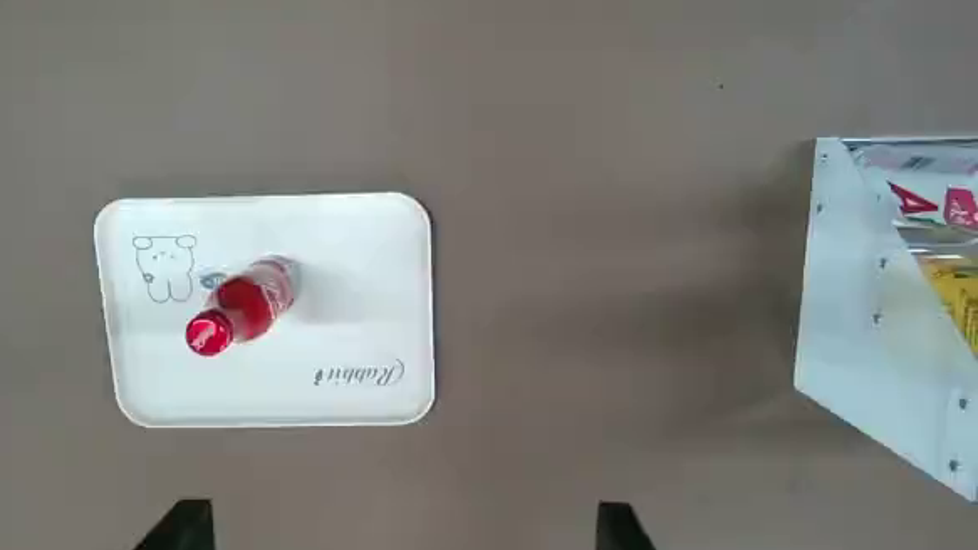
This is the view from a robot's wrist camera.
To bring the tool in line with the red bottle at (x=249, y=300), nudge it left.
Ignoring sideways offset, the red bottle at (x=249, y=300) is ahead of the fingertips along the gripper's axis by 32.7cm.
